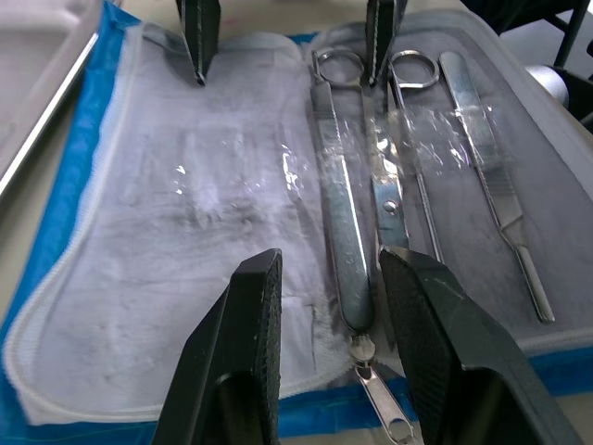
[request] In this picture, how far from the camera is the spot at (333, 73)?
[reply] Approx. 164 millimetres.
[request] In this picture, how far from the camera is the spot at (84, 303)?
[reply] Approx. 105 millimetres.
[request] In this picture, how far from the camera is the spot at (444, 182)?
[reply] Approx. 128 millimetres.
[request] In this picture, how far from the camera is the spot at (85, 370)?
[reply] Approx. 94 millimetres.
